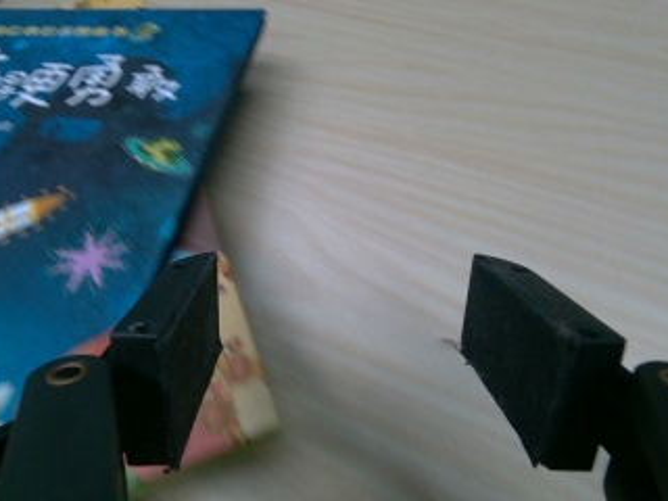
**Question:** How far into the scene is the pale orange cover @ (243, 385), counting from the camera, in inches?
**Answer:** Estimated at 4.6 inches.

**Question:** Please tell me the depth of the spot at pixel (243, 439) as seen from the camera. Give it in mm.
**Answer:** That's 109 millimetres.

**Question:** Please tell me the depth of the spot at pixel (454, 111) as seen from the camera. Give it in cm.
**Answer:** The camera is 21.2 centimetres from the spot at pixel (454, 111).

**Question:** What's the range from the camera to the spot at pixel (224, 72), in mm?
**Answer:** It's roughly 191 millimetres from the lens.

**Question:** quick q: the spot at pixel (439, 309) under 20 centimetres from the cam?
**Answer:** Yep

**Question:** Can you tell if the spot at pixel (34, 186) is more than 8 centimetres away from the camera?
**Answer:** Yep

